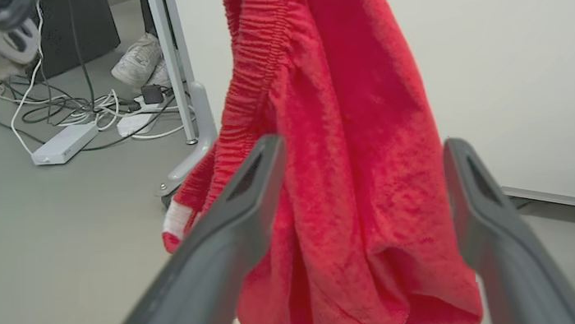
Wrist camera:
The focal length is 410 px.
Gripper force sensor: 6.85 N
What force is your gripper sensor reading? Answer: 6.85 N
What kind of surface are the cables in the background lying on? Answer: They are lying on a plain grey floor.
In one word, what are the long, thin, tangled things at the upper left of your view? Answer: Cables
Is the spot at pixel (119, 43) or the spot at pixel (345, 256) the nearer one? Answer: The spot at pixel (345, 256).
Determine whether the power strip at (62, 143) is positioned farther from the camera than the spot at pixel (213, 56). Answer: Yes.
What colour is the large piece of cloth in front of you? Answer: Red
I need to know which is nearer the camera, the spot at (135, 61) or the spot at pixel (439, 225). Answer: The spot at pixel (439, 225).
